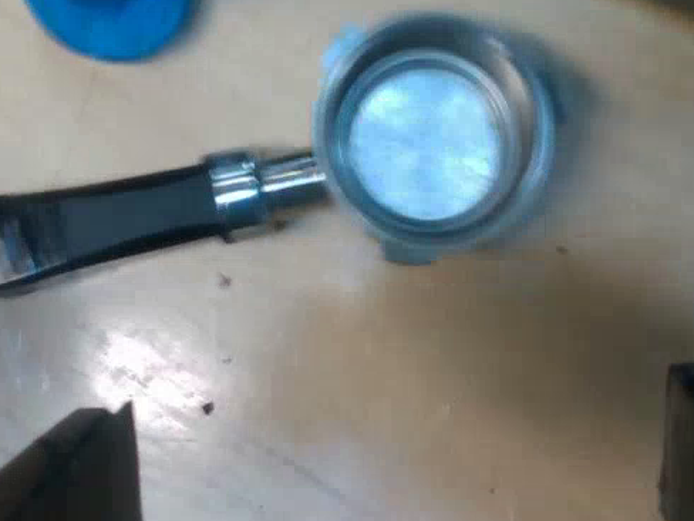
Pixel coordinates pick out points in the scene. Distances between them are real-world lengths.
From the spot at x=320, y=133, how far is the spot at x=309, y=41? ~1.5 in
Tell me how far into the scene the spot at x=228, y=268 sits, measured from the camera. ~9.8 in
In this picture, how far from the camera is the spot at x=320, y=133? ~8.6 in
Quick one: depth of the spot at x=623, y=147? ~9.3 in
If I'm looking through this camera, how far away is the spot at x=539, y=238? ~9.5 in
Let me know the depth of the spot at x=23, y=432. ~10.1 in
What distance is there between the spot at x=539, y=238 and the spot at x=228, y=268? ~3.5 in
